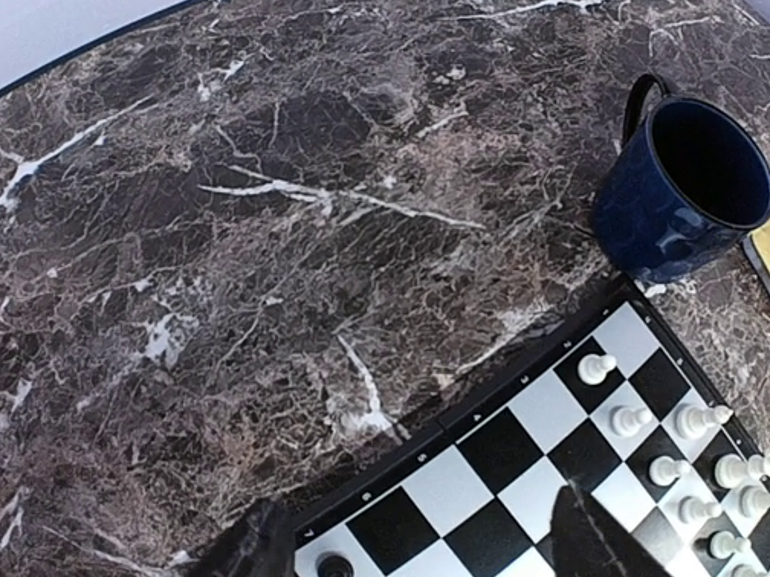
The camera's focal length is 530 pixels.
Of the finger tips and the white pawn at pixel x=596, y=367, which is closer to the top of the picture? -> the white pawn at pixel x=596, y=367
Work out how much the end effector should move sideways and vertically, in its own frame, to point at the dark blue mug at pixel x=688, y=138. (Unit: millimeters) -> right by 168 mm, up by 28 mm
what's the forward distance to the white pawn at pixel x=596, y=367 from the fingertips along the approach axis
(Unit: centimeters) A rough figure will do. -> 14 cm
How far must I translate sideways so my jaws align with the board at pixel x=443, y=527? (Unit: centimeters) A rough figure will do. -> right by 1 cm
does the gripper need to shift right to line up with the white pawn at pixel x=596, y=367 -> yep
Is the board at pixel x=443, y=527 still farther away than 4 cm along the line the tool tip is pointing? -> yep
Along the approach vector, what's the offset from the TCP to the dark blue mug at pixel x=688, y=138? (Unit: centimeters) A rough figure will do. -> 23 cm
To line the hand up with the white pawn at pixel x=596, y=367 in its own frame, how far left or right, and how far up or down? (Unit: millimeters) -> right by 92 mm, down by 74 mm
